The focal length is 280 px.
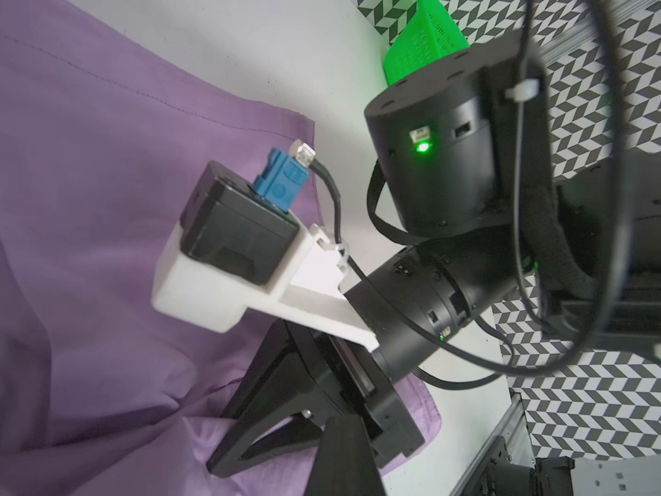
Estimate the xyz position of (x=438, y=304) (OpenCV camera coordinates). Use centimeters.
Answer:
(5.8, 2.8, 14.9)

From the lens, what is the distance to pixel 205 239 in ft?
0.29

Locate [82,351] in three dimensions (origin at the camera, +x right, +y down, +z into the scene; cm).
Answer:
(-12.1, 4.7, 13.0)

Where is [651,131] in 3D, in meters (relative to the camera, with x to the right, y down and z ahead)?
(0.626, -0.215, 0.568)

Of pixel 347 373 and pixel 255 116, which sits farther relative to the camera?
pixel 255 116

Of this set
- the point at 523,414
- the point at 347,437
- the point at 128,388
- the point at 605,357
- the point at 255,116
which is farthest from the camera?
the point at 523,414

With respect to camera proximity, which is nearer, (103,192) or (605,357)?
(103,192)

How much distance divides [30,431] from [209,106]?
0.711ft

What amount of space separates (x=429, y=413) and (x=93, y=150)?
28.2 centimetres

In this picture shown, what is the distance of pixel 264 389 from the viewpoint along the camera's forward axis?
0.14 metres

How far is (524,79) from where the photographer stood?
0.10 meters

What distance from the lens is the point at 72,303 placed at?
5.32 inches

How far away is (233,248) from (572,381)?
0.82 m

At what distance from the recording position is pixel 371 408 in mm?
118

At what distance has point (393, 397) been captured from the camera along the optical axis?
0.12 metres

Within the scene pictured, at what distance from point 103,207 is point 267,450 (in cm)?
16.0

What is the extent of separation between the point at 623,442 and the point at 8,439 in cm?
89.6

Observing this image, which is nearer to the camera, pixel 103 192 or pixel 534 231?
pixel 534 231

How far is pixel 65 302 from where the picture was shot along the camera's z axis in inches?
5.24

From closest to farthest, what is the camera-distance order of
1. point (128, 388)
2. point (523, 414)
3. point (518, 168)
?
point (518, 168) → point (128, 388) → point (523, 414)

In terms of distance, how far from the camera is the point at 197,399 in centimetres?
17.0

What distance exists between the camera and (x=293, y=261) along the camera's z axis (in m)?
0.10

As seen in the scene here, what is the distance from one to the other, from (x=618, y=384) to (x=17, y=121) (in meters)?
0.91
